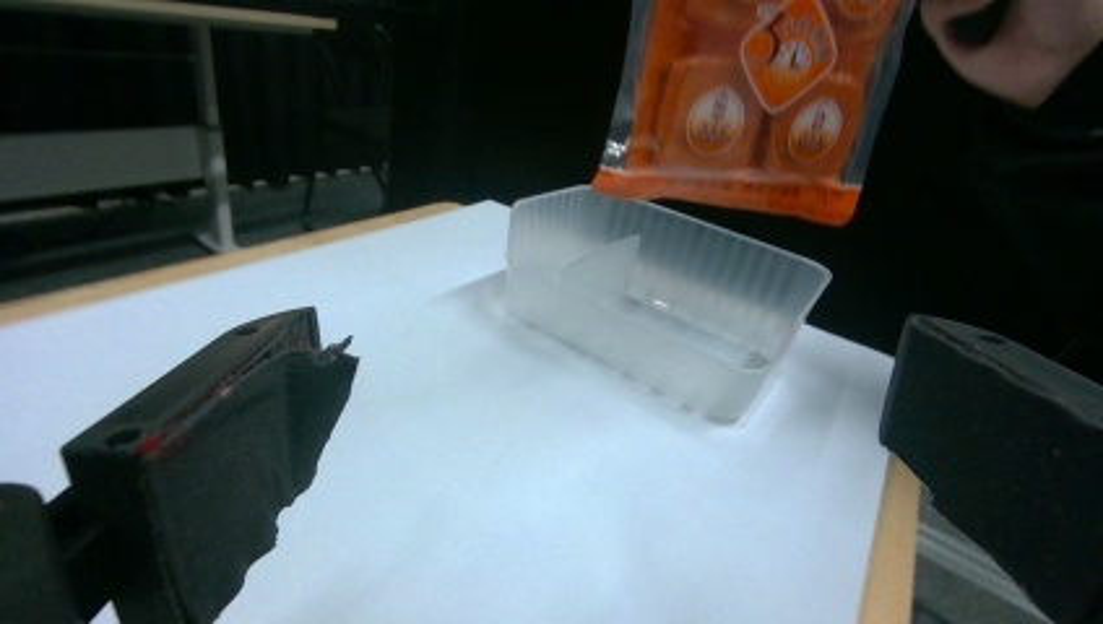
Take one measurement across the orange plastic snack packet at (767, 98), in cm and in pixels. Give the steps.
Physical size ~ 15.1 cm
Opposite edges: (623, 79), (881, 114)
Apparent size = sqrt((881 - 623)**2 + (114 - 79)**2) = 260 px
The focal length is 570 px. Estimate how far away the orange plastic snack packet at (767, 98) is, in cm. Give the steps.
Distance from the camera = focal length * physical size / apparent size = 570 * 15.1 / 260 = 33.1 cm
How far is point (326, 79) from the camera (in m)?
2.430
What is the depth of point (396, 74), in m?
1.521
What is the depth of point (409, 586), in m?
0.253
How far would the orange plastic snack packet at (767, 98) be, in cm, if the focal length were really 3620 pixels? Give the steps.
Distance from the camera = focal length * physical size / apparent size = 3620 * 15.1 / 260 = 210.2 cm
